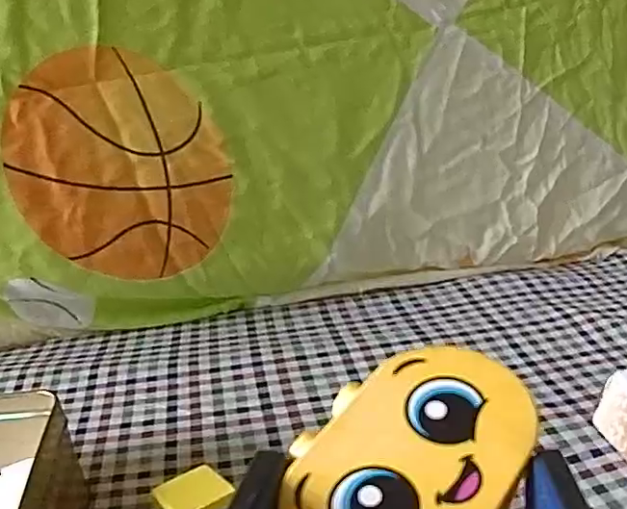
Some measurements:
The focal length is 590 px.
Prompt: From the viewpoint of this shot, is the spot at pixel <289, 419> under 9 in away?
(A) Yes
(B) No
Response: B

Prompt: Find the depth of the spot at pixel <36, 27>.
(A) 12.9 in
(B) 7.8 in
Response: A

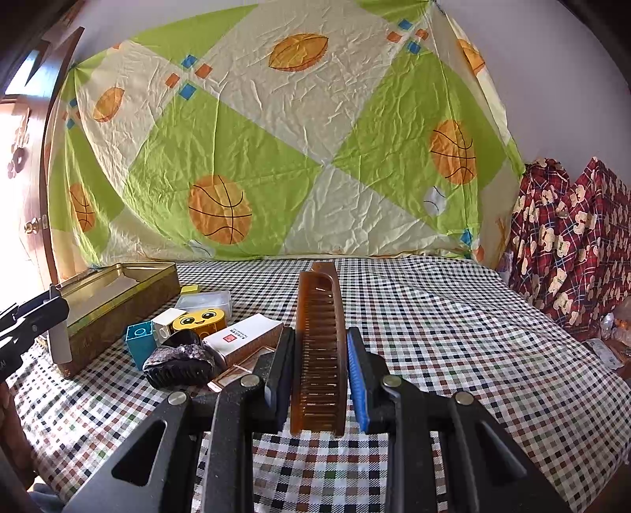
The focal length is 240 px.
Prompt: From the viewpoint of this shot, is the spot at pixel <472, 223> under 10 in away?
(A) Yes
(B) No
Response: B

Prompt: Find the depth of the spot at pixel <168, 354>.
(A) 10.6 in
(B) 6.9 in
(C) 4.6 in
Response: B

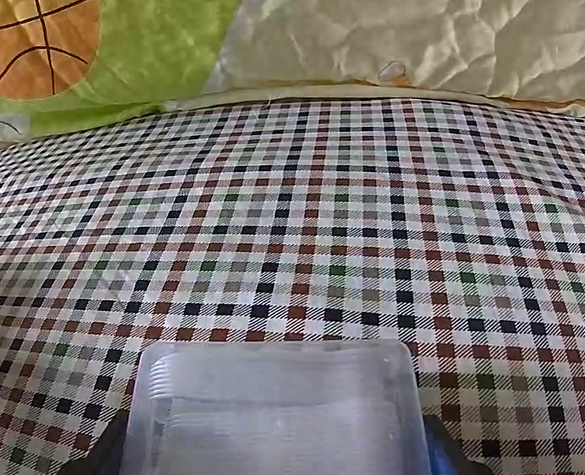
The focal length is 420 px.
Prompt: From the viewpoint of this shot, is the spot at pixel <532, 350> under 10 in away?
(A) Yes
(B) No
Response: A

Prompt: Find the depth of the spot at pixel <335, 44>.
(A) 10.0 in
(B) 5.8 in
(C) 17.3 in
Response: A

